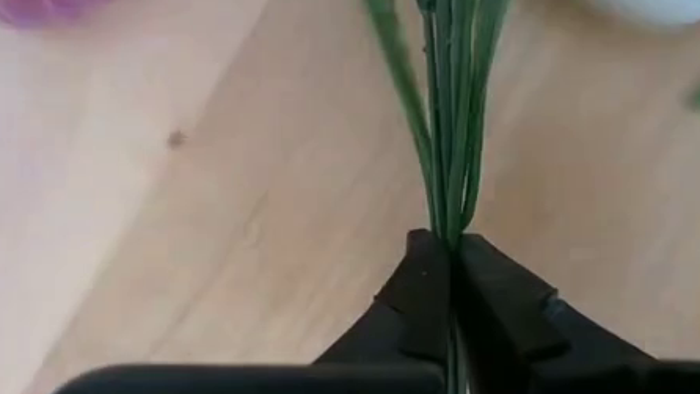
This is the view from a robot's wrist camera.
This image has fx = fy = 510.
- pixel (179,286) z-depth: 5.5 inches
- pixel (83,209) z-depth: 5.6 inches
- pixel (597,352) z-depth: 2.2 inches
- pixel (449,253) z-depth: 3.6 inches
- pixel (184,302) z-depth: 5.5 inches
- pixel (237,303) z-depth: 5.4 inches
